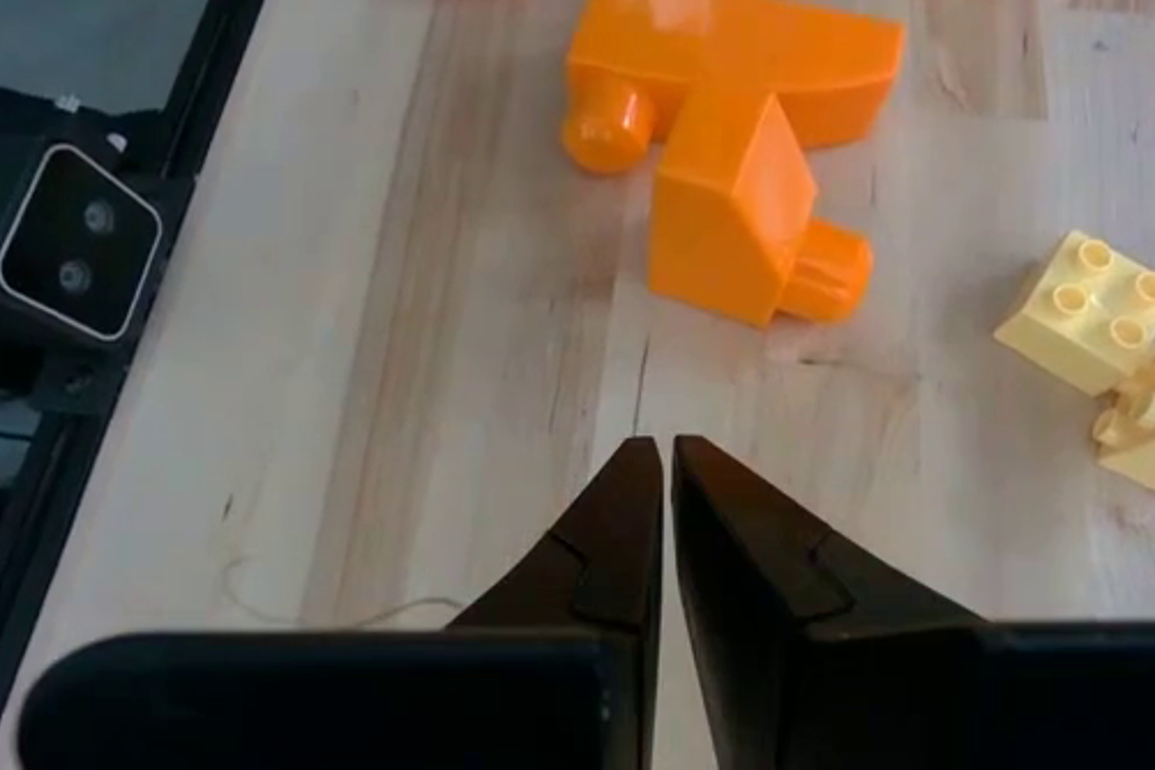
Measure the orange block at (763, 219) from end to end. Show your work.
Actual span ~ 5.5 cm
Opposite edges: (731, 317), (794, 129)
Apparent span = sqrt((794 - 731)**2 + (317 - 129)**2) = 198 px
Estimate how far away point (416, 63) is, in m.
0.258
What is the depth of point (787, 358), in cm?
21.6
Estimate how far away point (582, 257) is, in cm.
23.0
